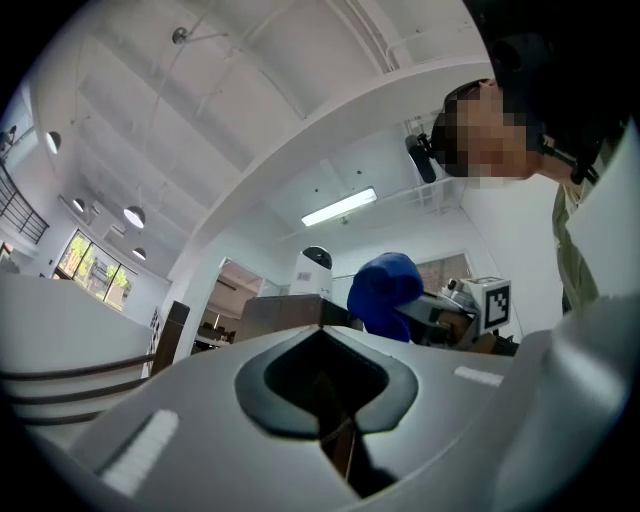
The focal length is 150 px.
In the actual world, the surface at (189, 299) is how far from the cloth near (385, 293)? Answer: About 3.38 m.
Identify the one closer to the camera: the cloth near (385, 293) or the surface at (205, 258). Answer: Looks like the cloth near (385, 293).
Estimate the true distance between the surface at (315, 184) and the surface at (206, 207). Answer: Best guess: 2.23 m.
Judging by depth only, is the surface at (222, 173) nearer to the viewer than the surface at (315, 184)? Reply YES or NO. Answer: YES
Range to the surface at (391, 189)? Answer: 2.59 m, roughly.
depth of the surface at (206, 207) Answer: Around 2.53 m.
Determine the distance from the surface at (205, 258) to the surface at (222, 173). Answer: Straight line: 1.67 m.
